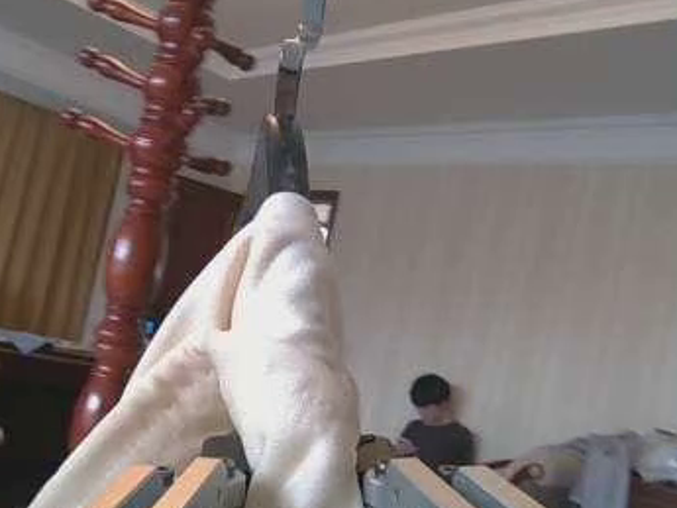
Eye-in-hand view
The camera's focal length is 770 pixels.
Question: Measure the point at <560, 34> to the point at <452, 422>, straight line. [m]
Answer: 2.00 m

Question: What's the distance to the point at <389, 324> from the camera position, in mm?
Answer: 4630 mm

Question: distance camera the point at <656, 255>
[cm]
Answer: 371 cm

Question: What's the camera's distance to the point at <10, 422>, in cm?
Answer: 318 cm

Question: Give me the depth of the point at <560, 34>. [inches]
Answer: 124 in

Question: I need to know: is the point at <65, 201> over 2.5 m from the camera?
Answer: yes

